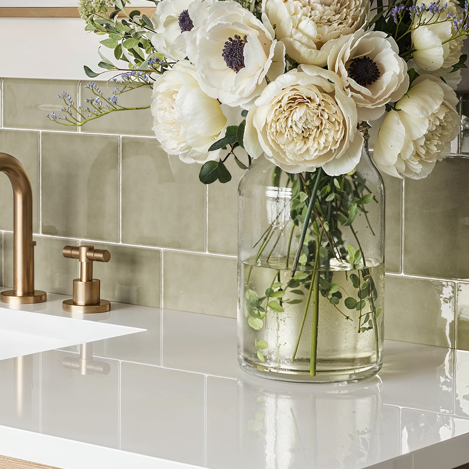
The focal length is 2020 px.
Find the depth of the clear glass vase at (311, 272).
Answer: 199 centimeters
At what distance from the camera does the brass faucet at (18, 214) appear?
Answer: 246 centimeters
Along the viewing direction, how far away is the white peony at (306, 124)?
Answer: 189 centimeters
